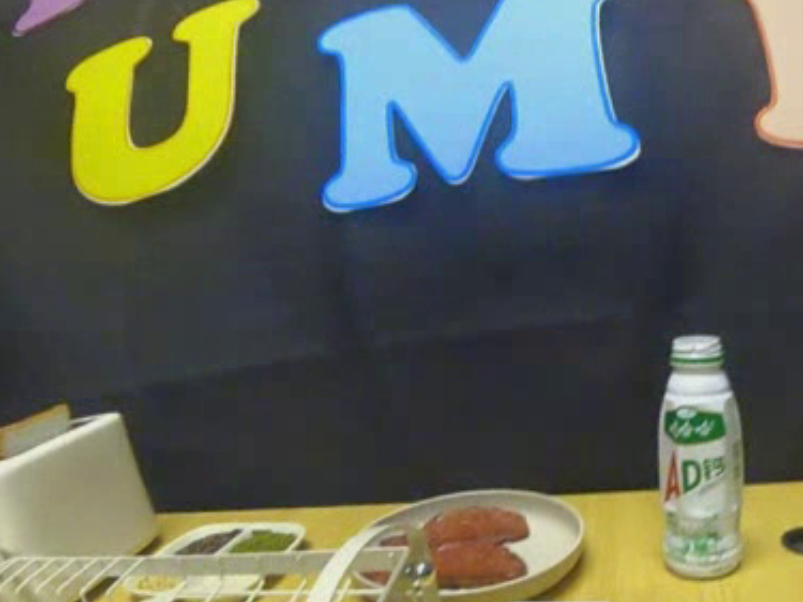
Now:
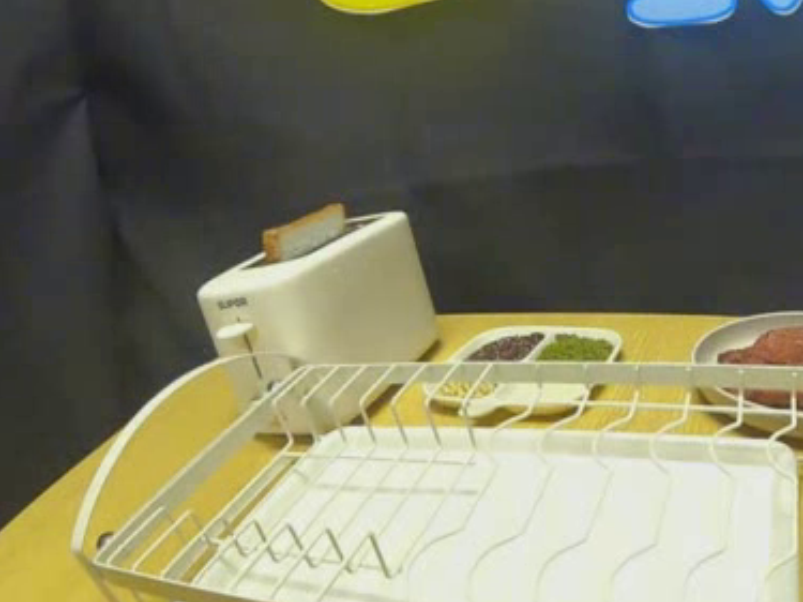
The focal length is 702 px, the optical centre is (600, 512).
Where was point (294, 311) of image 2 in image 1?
[6, 507]
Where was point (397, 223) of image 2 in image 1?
[110, 424]
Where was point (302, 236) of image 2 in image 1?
[25, 436]
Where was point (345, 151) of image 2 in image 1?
[92, 343]
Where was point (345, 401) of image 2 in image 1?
[54, 591]
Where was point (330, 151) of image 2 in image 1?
[80, 342]
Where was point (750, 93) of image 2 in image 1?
[431, 270]
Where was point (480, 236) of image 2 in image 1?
[198, 435]
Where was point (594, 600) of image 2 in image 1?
out of view
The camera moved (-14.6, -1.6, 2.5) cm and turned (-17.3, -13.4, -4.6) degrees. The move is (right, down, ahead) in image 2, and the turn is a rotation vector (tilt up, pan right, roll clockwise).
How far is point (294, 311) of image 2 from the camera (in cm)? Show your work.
In image 1: (6, 507)
Lens distortion: too large to triangulate
Depth: about 47.5 cm
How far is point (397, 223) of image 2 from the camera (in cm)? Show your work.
In image 1: (110, 424)
Lens distortion: too large to triangulate
Depth: about 57.8 cm
